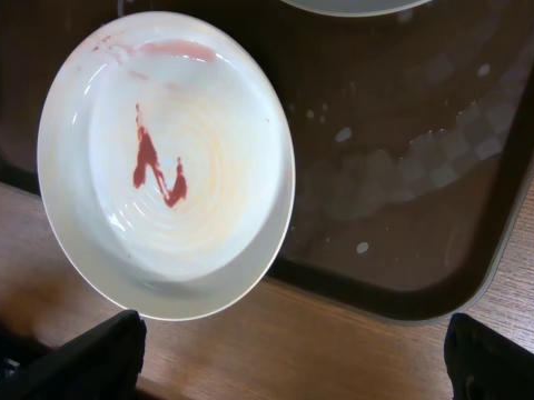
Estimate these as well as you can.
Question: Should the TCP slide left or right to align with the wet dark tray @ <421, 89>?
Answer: right

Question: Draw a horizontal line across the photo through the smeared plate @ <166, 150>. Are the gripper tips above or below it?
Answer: below

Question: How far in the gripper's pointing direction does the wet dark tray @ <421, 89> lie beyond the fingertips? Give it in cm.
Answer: 12.4

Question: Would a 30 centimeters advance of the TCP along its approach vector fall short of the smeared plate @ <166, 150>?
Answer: no

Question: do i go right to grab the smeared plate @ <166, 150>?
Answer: no

